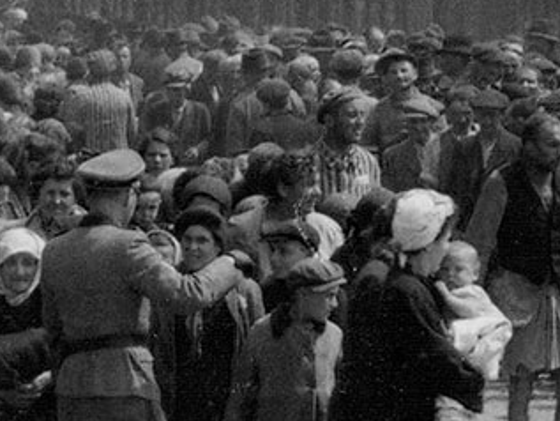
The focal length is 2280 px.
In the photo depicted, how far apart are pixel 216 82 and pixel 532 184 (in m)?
7.50

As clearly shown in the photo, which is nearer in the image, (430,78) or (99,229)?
(99,229)

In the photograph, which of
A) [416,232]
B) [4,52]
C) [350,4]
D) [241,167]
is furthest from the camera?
[350,4]

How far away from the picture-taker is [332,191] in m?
10.8

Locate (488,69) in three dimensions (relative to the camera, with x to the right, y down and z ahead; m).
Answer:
(1.32, -0.89, 14.57)

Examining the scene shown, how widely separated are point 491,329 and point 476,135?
4.37 metres

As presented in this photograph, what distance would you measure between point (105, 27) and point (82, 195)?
55.2 ft

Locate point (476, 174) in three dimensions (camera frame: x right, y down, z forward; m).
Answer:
(1.01, -0.19, 11.90)

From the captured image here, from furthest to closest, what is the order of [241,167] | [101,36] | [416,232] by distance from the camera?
[101,36] → [241,167] → [416,232]

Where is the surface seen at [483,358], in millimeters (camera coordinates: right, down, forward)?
(673, 490, 7664)

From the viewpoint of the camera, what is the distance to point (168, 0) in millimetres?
33486

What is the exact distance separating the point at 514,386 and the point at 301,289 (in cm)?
263

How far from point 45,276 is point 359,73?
7.20 metres

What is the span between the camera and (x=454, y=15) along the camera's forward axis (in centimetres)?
2858

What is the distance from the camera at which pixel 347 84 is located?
1465 centimetres

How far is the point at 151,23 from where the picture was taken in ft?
109

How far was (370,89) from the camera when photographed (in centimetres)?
1614

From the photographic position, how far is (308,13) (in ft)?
102

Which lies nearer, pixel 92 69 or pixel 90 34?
pixel 92 69

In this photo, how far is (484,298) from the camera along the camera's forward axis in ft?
26.4

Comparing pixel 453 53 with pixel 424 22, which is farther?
pixel 424 22

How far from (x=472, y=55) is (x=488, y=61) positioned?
73cm

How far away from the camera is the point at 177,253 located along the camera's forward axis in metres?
8.32
